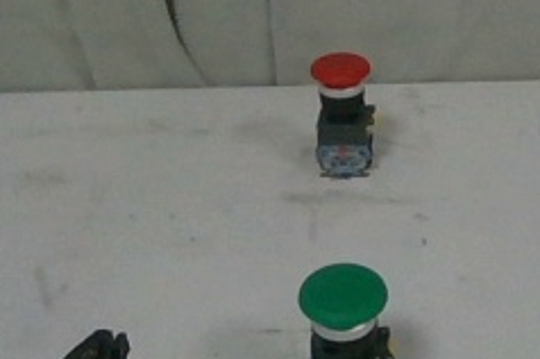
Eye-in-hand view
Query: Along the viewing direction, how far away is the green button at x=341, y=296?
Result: 38.3 cm
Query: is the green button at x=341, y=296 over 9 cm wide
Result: Nope
